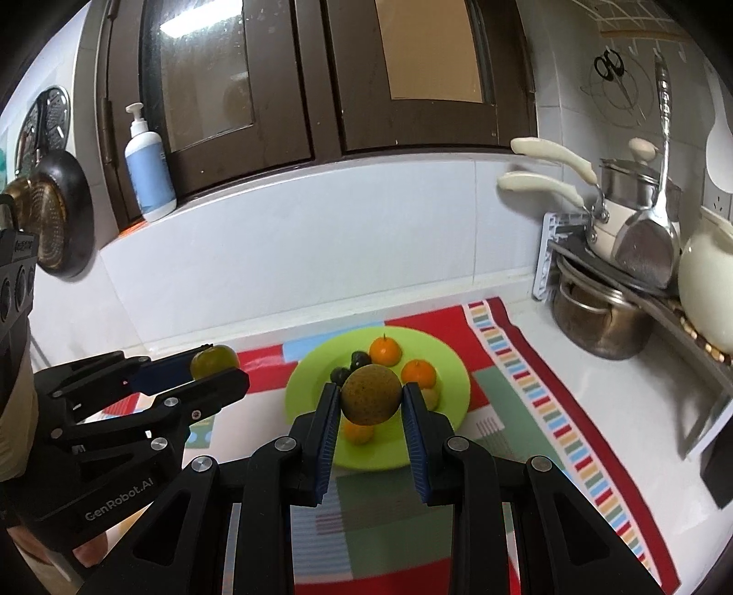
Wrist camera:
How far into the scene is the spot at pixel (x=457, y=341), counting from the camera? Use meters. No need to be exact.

The spot at pixel (x=457, y=341) sits about 0.39 m away.

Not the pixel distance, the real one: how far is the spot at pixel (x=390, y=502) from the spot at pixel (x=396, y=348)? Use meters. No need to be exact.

Close to 0.19 m.

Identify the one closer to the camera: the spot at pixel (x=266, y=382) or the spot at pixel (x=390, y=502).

That's the spot at pixel (x=390, y=502).

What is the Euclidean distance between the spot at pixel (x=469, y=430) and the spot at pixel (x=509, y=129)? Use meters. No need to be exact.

Roughly 0.47 m.

